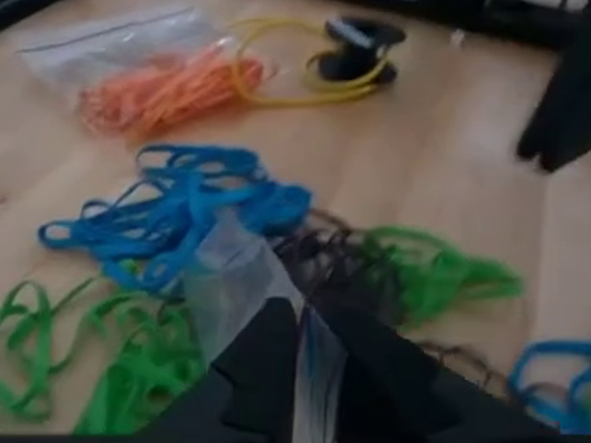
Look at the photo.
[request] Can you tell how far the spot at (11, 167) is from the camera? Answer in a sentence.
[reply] The spot at (11, 167) sits about 34.8 centimeters away.
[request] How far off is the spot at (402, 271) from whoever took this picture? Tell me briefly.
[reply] Roughly 30.3 centimeters.
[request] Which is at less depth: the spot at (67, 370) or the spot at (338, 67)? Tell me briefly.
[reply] The spot at (67, 370), I think.
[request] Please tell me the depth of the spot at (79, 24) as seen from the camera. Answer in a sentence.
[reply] It's 50.4 centimeters away.
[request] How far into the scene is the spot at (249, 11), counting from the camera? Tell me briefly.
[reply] Close to 55.8 centimeters.
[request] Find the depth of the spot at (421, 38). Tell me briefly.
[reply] Estimated at 54.9 centimeters.
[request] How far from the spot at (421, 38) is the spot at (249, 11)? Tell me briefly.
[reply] About 17.3 centimeters.
